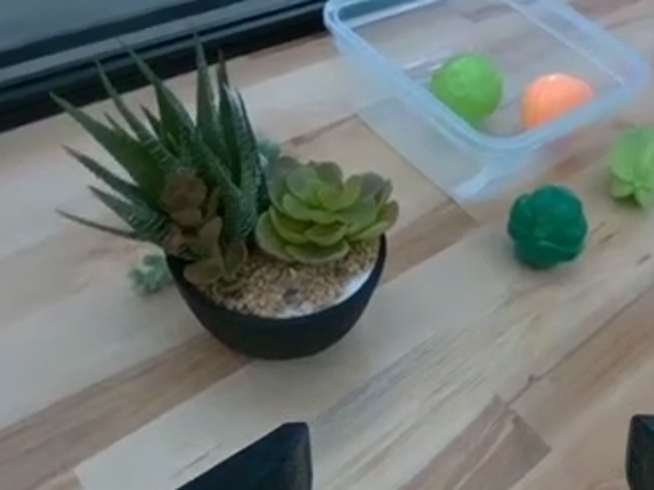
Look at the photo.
The potted plant lies ahead of the gripper tips, along the gripper axis, by 0.19m.
In the gripper's forward direction, the gap from the tips to the round green fruit at (465, 88) measures 0.37m.
To center on the potted plant, the arm must translate left.
The gap from the gripper tips to the peach-coloured ball at (557, 92) is around 0.38m.
